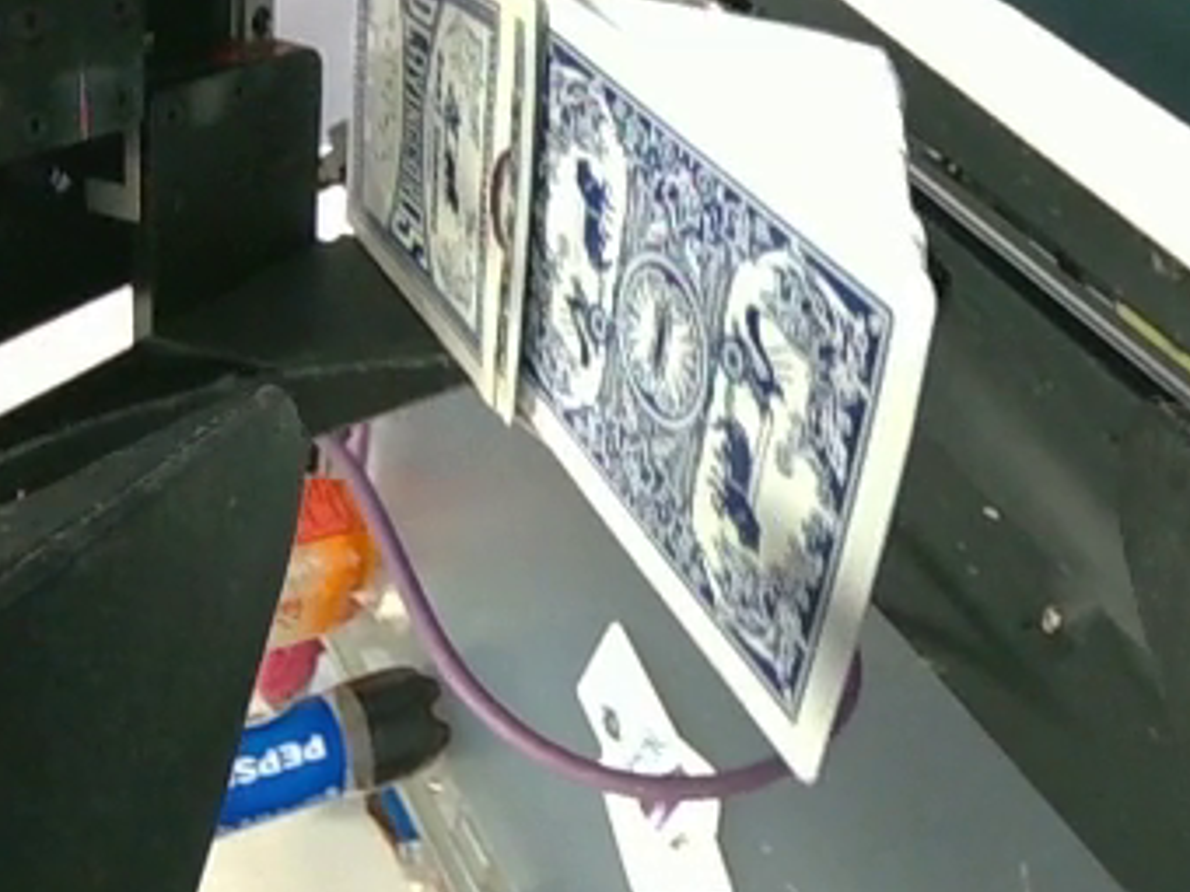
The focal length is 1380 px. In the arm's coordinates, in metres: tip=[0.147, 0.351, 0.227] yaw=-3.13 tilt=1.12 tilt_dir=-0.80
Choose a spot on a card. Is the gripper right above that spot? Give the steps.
Card: at (446, 12)
Going straight down, the gripper lands at: (754, 415)
Error right in the image ≈ -0.080 m
Error up in the image ≈ 0.045 m
Image right, in the arm's axes = (cos(yaw), sin(yaw)) = (cos(-3.13), sin(-3.13)) = (-1.000, -0.012)
Image up, in the arm's axes = (-sin(yaw), cos(yaw)) = (0.012, -1.000)
Move = error right × image right + error up × image up = -0.080 × (-1.000, -0.012) + 0.045 × (0.012, -1.000) = (0.081, -0.044) m
Target = tip + move = (0.147, 0.351) + (0.081, -0.044) = (0.228, 0.307) m
Distance to move = √(0.081² + (-0.044)²) = 0.092 m
Lined up (within 0.02 m)? 0.092 ≥ 0.02, so no
